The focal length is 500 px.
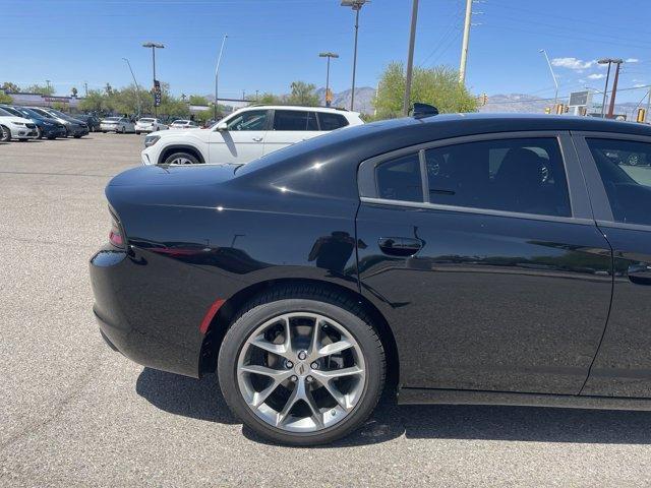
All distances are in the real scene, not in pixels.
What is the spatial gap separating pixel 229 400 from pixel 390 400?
0.98 meters

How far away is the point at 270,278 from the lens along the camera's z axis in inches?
91.5

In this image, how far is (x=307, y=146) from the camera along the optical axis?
108 inches

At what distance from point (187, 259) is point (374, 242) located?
0.89 meters

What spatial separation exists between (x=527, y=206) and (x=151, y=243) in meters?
1.85

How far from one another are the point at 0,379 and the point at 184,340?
4.41 ft

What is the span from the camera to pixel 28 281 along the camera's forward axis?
4.51 metres

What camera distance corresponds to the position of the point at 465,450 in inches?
98.1

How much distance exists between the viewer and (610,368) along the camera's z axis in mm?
2410

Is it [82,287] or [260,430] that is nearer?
[260,430]

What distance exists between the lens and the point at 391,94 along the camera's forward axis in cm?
3584

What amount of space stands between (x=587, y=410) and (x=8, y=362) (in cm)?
354

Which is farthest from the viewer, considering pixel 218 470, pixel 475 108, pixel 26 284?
pixel 475 108

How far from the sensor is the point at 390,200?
7.88 feet

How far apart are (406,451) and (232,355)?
99 cm

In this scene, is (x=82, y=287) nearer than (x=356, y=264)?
No

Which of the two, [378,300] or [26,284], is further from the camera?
[26,284]

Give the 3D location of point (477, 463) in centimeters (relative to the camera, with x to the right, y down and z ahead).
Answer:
(74, 106, 241)

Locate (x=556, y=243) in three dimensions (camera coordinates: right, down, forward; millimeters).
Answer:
(1078, -2, 2311)

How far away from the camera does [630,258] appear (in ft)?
7.54

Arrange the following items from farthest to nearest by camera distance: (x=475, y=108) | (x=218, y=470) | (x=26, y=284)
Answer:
(x=475, y=108) > (x=26, y=284) > (x=218, y=470)

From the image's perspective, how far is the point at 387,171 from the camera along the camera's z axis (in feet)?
8.02

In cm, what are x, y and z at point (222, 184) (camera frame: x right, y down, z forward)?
(-54, -31, 258)
